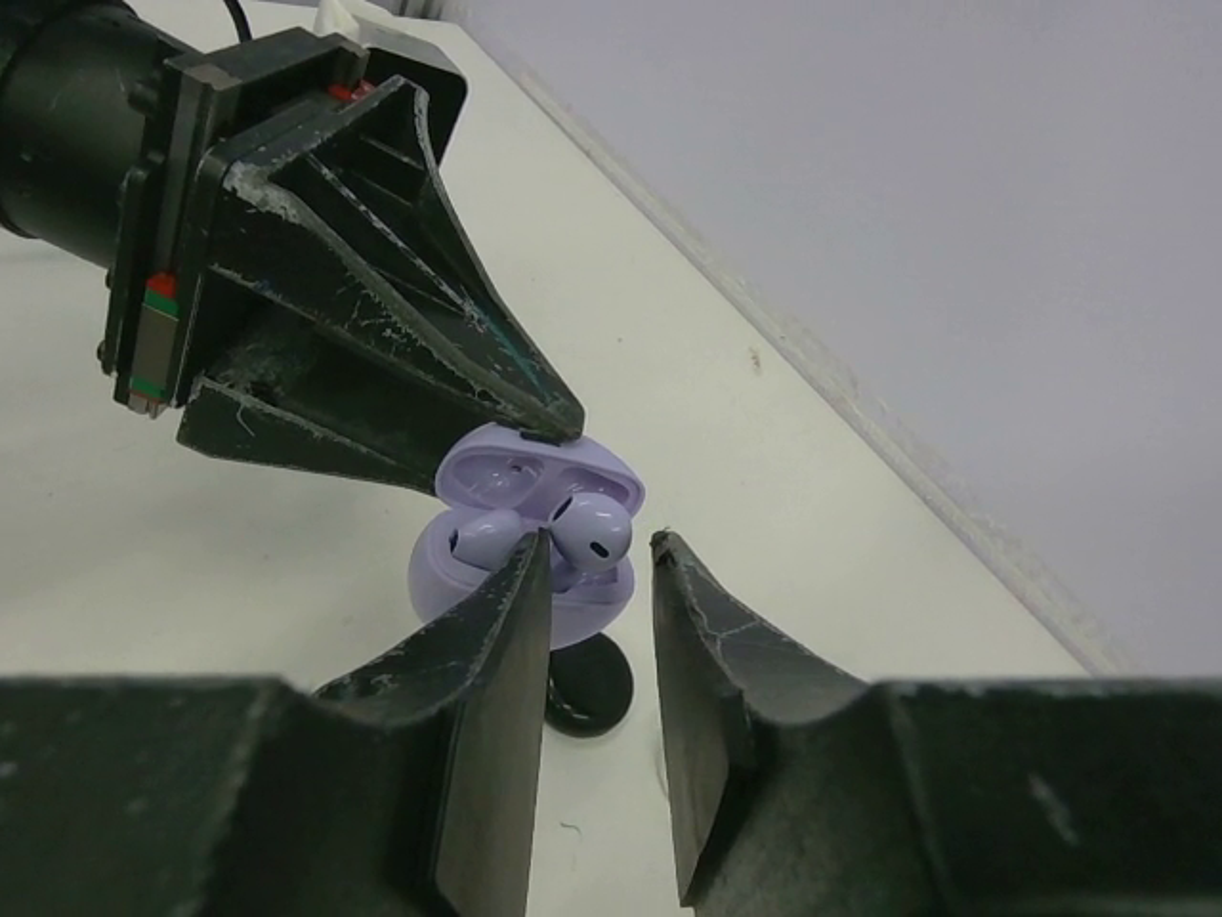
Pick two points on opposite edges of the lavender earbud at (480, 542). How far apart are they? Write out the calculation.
Real span ≈ 1.3 cm
Edges: (466, 563), (504, 510)
Span in the image = √((504 - 466)² + (563 - 510)²) = 65 px
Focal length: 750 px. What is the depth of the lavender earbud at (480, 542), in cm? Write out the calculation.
Distance from the camera = focal length × real span / span in the image = 750 × 1.3 / 65 = 15.0 cm
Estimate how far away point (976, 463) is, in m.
0.54
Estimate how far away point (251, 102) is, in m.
0.15
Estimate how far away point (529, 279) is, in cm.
50.9
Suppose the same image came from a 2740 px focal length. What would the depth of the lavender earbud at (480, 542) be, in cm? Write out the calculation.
Distance from the camera = focal length × real span / span in the image = 2740 × 1.3 / 65 = 54.8 cm
